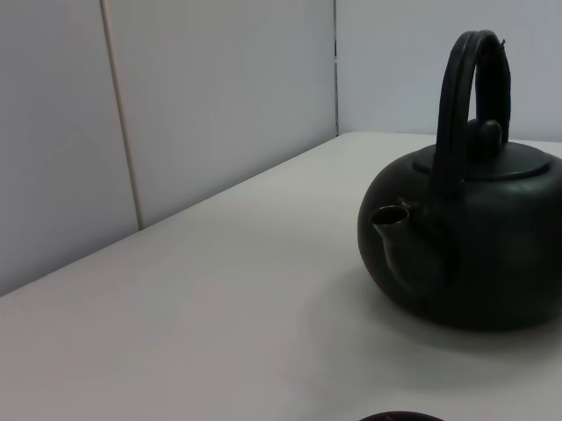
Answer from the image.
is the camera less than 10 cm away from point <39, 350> no
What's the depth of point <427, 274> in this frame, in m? 0.261 m
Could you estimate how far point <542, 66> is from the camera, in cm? 62.9 cm
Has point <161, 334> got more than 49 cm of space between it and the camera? no
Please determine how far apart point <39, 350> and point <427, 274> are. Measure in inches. 8.8 in
